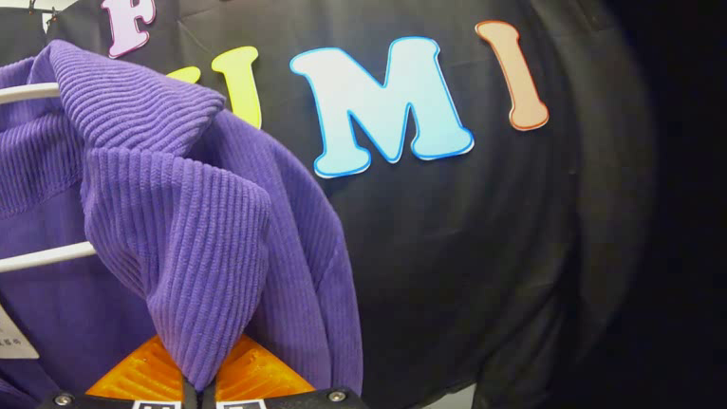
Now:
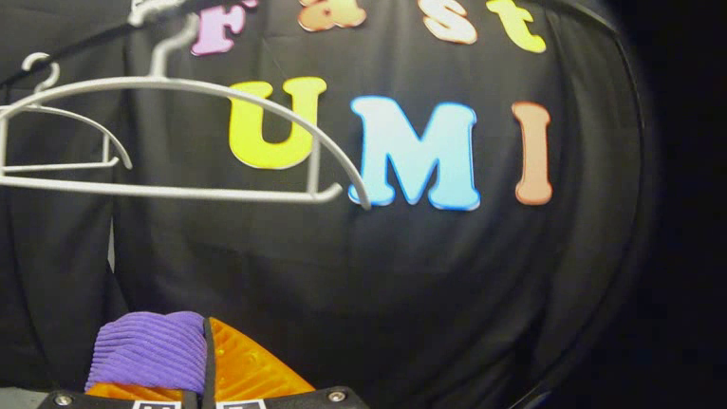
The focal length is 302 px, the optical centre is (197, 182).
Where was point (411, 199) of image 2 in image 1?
[391, 157]
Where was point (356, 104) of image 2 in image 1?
[296, 64]
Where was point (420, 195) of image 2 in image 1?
[402, 150]
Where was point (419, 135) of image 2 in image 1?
[379, 81]
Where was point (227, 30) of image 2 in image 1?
[139, 23]
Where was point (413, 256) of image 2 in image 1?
[414, 220]
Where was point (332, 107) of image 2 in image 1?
[271, 74]
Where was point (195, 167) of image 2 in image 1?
hidden
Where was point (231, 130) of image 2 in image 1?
hidden
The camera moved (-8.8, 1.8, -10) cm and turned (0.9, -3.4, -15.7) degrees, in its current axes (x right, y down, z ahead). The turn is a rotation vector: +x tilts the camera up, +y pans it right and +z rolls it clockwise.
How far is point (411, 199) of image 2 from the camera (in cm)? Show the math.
Same point in image 1: (391, 157)
Lens distortion: too large to triangulate
Estimated depth ≈ 61.4 cm
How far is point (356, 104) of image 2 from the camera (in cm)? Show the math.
Same point in image 1: (296, 64)
Lens distortion: too large to triangulate
Estimated depth ≈ 71.8 cm
